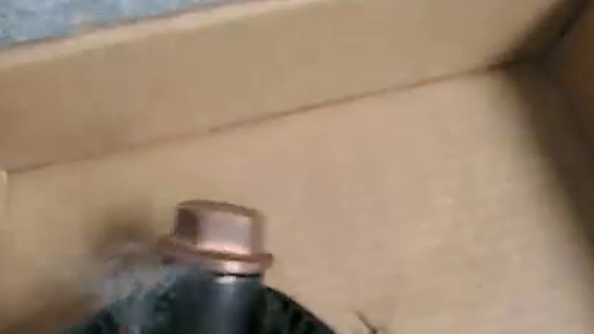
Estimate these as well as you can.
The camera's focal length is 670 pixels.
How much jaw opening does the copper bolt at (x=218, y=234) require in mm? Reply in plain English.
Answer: Somewhere near 16 mm.
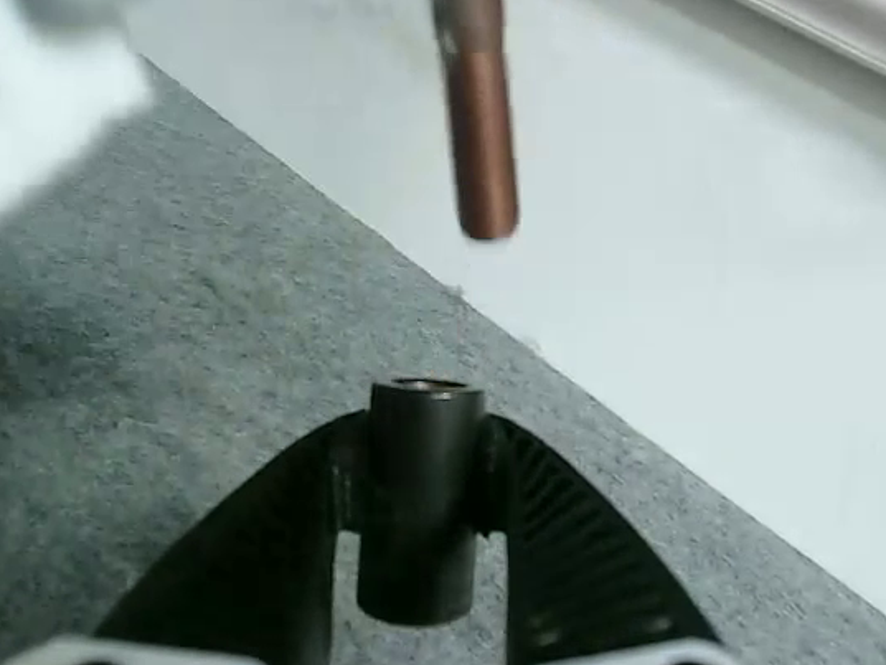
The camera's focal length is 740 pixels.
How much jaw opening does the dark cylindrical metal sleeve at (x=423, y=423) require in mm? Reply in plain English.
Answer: Somewhere near 16 mm.
